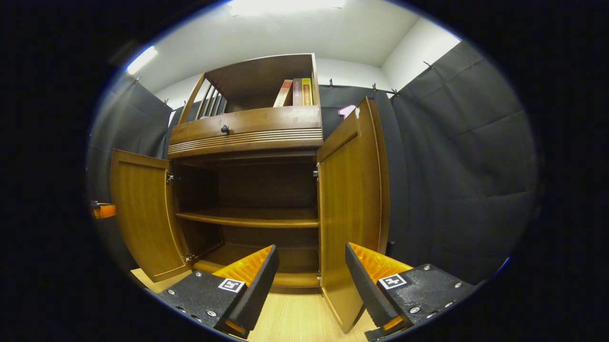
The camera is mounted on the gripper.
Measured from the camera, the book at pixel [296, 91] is 0.63 metres away.
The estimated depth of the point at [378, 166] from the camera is 0.14 metres.
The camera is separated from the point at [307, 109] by 0.43 metres.
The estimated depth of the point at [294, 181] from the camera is 0.82 metres.
